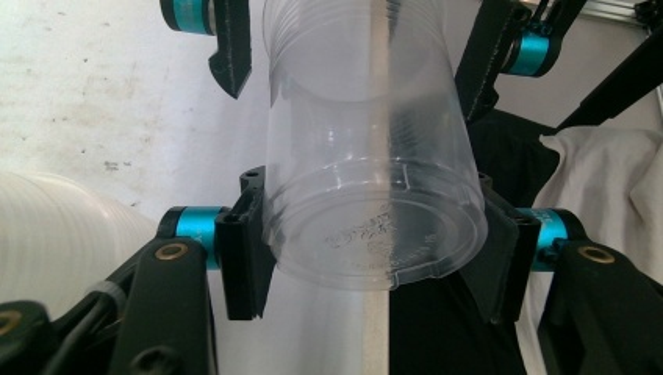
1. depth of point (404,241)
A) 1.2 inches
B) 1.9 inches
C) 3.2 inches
C
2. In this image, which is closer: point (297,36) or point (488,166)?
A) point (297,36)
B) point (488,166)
A
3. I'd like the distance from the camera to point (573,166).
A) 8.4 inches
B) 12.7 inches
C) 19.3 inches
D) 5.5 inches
B
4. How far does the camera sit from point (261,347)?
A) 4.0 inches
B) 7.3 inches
B
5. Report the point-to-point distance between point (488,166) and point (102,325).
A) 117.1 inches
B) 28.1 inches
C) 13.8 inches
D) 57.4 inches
C
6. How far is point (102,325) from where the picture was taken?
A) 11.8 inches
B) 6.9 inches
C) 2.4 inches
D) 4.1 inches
C
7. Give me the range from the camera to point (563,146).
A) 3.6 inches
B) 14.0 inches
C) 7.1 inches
B
